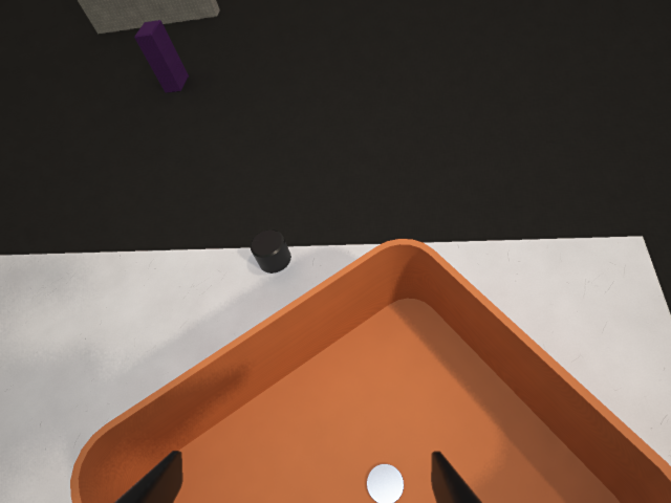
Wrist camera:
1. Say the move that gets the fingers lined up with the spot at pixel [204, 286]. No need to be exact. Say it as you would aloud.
Left by ten centimetres, then up by one centimetre.
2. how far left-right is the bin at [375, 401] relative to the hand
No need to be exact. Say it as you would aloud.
Right by three centimetres.
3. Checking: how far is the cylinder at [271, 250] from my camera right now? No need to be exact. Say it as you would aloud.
Thirty-seven centimetres.
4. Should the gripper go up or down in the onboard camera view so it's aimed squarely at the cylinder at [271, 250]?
Up.
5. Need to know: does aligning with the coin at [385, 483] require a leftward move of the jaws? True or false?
False.
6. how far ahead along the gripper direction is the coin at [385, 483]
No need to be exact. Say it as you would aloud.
Twelve centimetres.
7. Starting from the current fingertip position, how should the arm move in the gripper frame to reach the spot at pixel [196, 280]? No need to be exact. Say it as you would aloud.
Left by eleven centimetres, then up by one centimetre, then forward by twenty-six centimetres.
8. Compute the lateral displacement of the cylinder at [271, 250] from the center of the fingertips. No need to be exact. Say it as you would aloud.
Left by four centimetres.
